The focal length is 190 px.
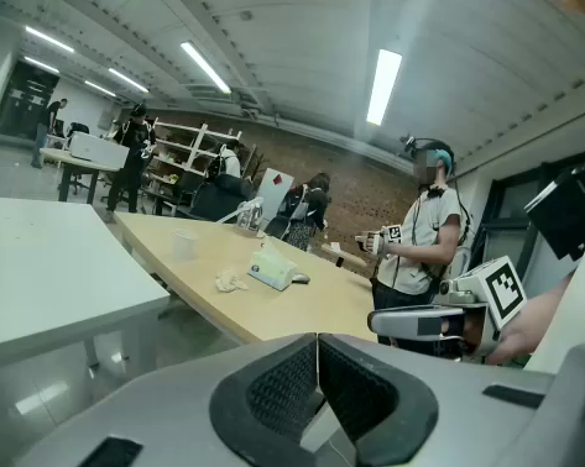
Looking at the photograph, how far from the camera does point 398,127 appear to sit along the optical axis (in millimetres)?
2567

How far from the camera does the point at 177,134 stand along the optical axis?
3.898 m

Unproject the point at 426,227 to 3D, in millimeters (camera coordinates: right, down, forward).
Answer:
(612, -33, 739)

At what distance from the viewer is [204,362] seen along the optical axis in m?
0.065

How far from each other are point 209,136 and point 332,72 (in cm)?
273.2

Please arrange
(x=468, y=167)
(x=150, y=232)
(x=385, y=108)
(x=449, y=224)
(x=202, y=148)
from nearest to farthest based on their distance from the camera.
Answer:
(x=150, y=232)
(x=449, y=224)
(x=385, y=108)
(x=468, y=167)
(x=202, y=148)

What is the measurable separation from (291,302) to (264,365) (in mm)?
446

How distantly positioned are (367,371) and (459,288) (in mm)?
216

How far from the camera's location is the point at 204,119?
13.458 ft

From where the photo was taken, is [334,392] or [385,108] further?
[385,108]

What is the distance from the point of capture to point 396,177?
322.5 cm

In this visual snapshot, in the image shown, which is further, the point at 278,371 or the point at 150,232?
the point at 150,232

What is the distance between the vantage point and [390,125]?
8.602 ft

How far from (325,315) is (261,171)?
3.525 m

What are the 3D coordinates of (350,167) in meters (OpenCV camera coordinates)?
(1.101, -1.294, 3.421)

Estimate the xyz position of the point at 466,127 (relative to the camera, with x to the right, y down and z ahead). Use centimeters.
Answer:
(230.4, -149.9, 173.8)

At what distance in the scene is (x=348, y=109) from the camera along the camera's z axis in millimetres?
2677

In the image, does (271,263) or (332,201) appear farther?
(332,201)

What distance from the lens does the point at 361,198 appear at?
10.969 feet

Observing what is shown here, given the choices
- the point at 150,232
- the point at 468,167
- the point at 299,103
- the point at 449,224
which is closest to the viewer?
the point at 150,232

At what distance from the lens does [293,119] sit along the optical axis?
3.736m

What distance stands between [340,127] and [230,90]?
2.097 m

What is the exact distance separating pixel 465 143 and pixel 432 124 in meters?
0.629
